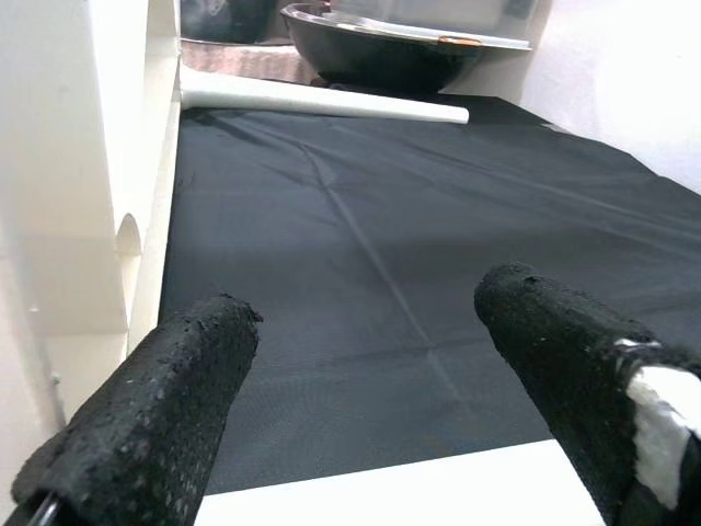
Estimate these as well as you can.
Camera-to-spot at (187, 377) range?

I'd say 6.9 centimeters.

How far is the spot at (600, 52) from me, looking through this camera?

I'd say 61.7 centimeters.

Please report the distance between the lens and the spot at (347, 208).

The depth is 35.7 centimeters.

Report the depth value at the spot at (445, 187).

Maybe 40.8 centimeters.

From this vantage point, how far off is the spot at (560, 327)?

7.5 centimeters from the camera.

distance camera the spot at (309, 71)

That's 81.0 centimeters.

